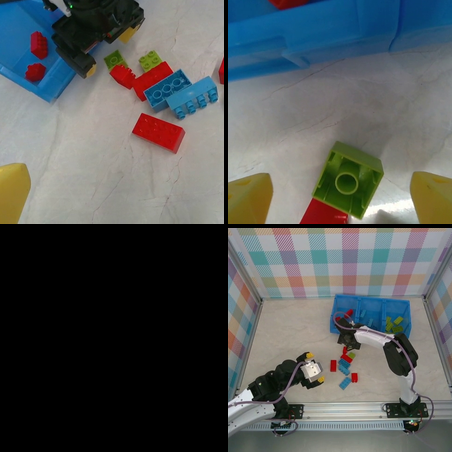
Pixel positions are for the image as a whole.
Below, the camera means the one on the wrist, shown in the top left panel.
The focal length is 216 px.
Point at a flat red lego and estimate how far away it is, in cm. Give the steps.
Position in the image: (158, 132)
Endpoints: (137, 121), (180, 141)
Size in pixels = √((180 - 137)² + (141 - 121)²) = 47 px
True size ≈ 6.5 cm
Distance from the camera = focal length × true size / size in pixels = 216 × 6.5 / 47 = 29.9 cm
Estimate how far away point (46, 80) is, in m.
0.367
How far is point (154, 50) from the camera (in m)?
0.377
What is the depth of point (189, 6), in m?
0.394
